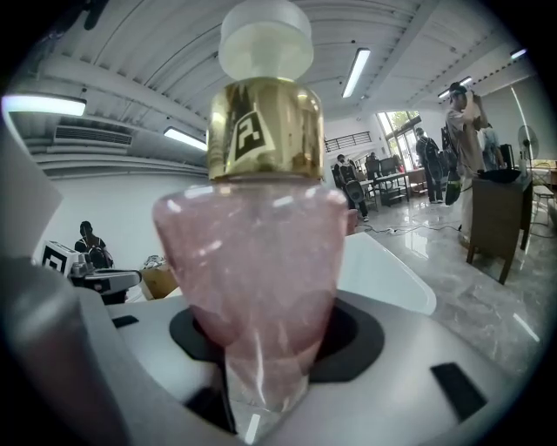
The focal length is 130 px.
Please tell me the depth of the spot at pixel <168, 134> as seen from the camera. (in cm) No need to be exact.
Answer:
150 centimeters or so.
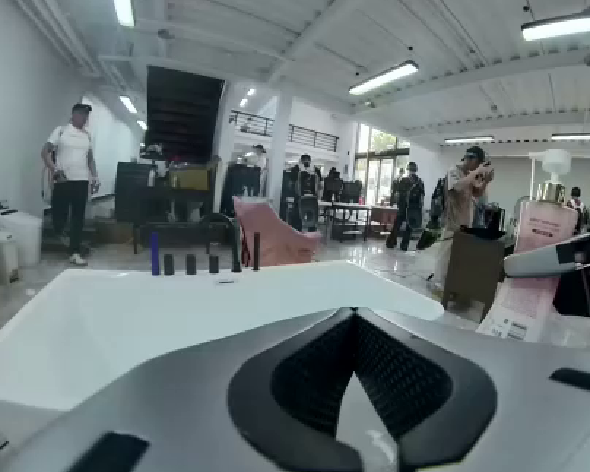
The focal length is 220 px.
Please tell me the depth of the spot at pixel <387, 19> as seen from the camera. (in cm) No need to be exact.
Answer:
148 centimeters or so.
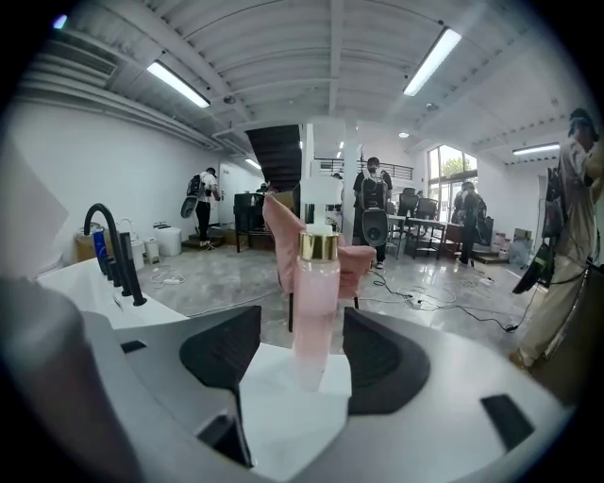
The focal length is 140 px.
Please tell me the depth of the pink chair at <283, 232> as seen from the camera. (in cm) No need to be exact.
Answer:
78 centimeters or so.
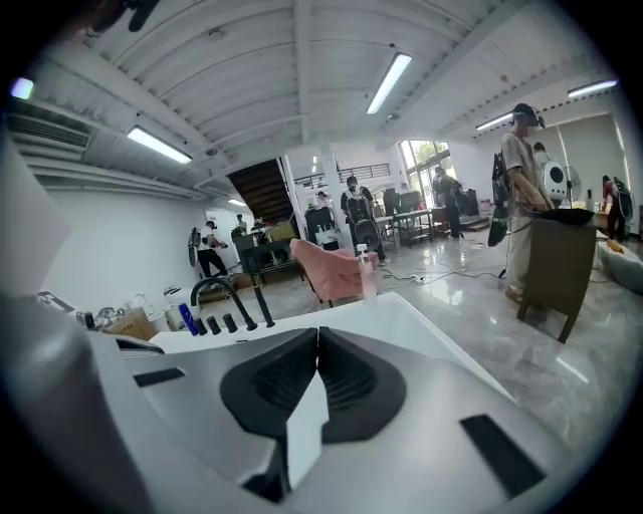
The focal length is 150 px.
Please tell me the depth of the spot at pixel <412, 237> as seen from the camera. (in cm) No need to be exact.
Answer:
344 centimeters or so.
